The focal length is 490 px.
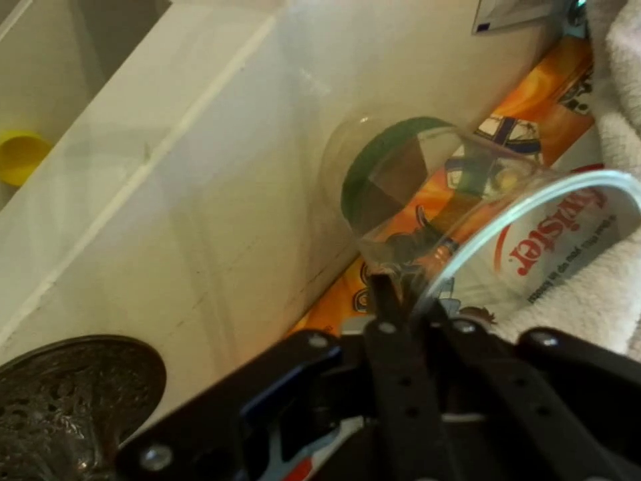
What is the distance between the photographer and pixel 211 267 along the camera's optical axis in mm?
224

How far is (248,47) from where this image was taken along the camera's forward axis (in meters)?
0.174

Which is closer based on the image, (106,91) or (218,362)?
(106,91)

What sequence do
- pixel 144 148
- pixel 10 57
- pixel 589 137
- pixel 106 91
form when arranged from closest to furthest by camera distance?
pixel 144 148 < pixel 106 91 < pixel 589 137 < pixel 10 57

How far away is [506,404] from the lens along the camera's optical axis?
91mm

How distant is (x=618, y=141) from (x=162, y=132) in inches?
6.83

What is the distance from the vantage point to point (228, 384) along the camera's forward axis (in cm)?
10.3

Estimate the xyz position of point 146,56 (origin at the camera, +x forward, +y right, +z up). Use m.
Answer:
(0.205, -0.073, 0.077)

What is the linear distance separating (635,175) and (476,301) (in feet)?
0.260

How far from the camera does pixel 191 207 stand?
0.198 metres

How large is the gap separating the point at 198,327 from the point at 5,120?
0.388 metres

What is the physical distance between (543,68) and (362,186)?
157mm

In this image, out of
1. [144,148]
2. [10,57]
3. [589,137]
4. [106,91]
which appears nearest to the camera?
[144,148]

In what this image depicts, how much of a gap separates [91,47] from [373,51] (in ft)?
1.315

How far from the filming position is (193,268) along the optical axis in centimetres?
21.8

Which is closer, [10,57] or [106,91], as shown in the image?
[106,91]

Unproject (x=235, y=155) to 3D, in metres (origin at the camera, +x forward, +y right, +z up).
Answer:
(0.196, -0.034, 0.034)

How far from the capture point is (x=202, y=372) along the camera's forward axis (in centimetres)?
26.7

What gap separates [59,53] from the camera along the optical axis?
1.582 ft

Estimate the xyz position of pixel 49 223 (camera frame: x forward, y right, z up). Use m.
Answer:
(0.192, -0.107, 0.007)

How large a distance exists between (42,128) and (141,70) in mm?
378

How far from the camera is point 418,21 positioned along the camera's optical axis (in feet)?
0.705

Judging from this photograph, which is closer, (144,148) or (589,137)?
(144,148)
